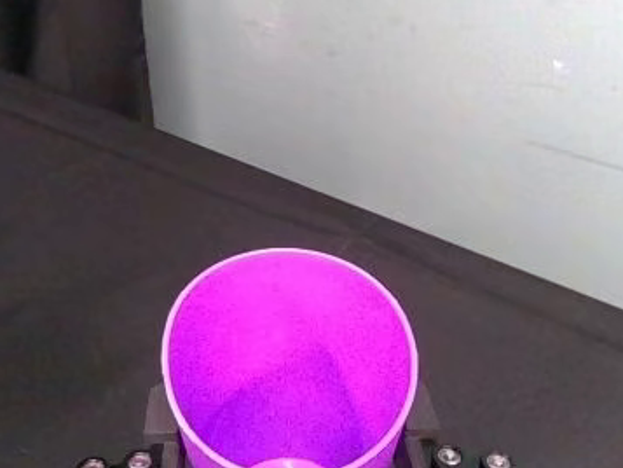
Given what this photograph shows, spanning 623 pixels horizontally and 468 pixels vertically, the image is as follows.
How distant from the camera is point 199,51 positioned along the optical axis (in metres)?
0.950

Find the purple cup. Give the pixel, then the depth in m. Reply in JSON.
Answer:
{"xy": [285, 397], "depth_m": 0.199}

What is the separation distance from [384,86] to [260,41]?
0.609 feet

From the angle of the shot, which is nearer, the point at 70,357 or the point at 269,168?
the point at 70,357

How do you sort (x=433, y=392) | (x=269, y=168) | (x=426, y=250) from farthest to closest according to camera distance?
(x=269, y=168)
(x=426, y=250)
(x=433, y=392)

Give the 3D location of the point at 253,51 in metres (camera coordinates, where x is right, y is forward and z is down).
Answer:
(-0.076, 0.891, -0.241)

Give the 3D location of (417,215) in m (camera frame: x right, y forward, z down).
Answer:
(0.130, 0.866, -0.024)

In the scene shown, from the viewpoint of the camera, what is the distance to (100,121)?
66.1 centimetres

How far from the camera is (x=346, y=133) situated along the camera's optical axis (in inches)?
34.10

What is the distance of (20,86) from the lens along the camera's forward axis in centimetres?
72.3

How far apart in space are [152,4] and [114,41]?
7.64 inches

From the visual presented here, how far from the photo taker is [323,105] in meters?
0.868

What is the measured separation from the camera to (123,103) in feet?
2.729

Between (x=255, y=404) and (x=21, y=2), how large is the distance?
754 millimetres

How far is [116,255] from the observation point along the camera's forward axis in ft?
1.629

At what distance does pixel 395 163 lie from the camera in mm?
845

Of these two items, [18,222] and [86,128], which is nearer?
[18,222]

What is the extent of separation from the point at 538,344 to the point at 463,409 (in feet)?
0.241
